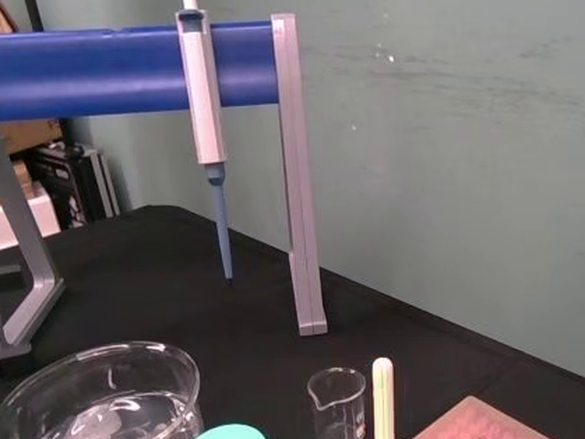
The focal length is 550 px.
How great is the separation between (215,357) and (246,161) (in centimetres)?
73.2

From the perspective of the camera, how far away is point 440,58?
74.9 centimetres

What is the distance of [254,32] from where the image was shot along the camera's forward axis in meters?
0.479

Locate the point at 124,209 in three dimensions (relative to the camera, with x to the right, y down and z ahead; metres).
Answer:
(-0.521, -0.030, 1.795)

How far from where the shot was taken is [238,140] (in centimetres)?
118.1

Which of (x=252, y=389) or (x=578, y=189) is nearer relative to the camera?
(x=252, y=389)

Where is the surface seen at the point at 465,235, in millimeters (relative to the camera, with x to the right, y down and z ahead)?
(260, 24, 804)

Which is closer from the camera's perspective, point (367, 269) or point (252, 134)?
point (367, 269)

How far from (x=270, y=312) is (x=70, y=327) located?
199 millimetres

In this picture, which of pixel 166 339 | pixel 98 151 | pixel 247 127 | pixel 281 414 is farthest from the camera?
pixel 98 151

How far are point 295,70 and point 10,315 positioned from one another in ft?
1.307

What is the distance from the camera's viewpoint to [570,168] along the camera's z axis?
25.56 inches

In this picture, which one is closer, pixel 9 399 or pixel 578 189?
pixel 9 399

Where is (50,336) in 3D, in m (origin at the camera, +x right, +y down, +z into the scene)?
(-0.234, 0.114, 0.552)

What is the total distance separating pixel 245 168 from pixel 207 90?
74.3cm

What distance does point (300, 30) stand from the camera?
0.939 meters

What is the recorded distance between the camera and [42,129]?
69.35 inches

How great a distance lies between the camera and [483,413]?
314mm

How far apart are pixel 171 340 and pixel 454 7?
53.7 cm

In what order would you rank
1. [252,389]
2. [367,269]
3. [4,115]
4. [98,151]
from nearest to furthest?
[252,389] → [4,115] → [367,269] → [98,151]

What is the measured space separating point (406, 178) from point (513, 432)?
0.594m

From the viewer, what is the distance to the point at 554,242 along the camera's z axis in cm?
69.2

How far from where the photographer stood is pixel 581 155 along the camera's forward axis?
2.080 feet
